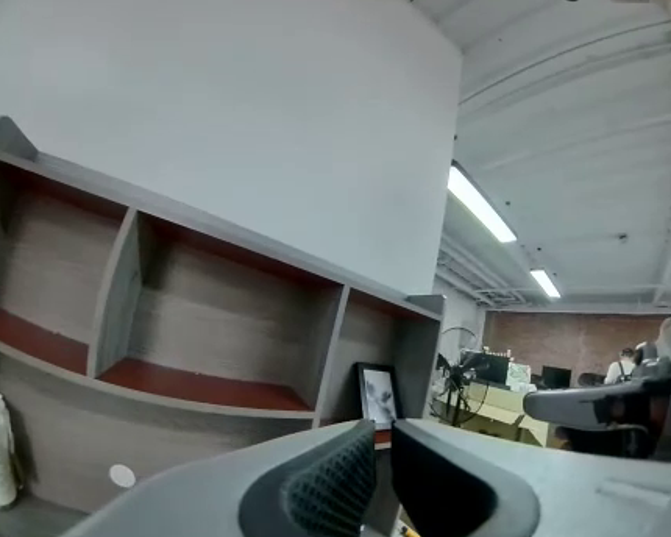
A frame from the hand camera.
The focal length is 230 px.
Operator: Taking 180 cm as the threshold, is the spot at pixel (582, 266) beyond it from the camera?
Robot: yes
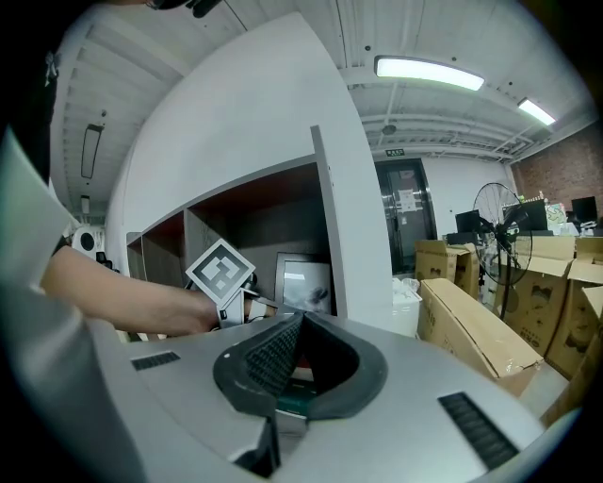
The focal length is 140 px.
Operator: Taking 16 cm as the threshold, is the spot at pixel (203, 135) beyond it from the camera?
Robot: yes
